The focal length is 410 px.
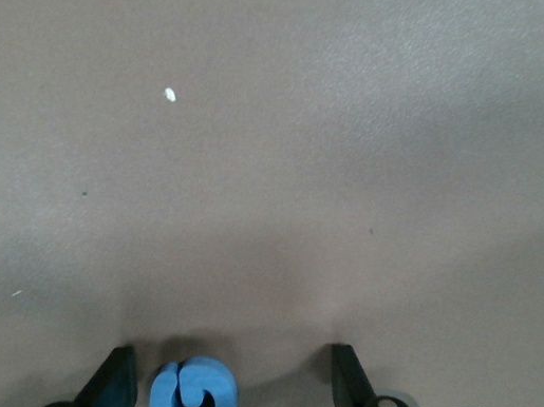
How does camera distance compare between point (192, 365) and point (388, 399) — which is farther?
point (192, 365)

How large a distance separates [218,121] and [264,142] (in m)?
0.018

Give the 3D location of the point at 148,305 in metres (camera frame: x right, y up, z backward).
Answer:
(-0.046, -0.038, -0.151)

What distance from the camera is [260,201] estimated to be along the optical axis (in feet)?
0.485

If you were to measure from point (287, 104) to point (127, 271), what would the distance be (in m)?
0.084

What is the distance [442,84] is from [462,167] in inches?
1.18

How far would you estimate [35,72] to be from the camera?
143 millimetres

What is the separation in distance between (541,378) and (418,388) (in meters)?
0.047

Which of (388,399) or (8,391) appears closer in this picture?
(388,399)

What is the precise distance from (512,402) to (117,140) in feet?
0.585

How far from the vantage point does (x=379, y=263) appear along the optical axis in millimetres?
151

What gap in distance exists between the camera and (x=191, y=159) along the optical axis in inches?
5.74

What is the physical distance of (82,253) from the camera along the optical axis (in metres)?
0.149

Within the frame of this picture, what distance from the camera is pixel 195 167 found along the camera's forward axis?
0.479 feet

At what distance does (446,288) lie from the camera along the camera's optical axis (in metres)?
0.152

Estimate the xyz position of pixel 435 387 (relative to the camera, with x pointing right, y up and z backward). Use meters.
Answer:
(0.063, -0.071, -0.156)

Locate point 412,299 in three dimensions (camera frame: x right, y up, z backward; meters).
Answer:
(0.052, -0.036, -0.152)

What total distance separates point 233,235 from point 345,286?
4.6 cm

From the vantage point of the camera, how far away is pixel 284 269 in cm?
15.1

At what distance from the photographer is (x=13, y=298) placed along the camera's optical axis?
15.1cm
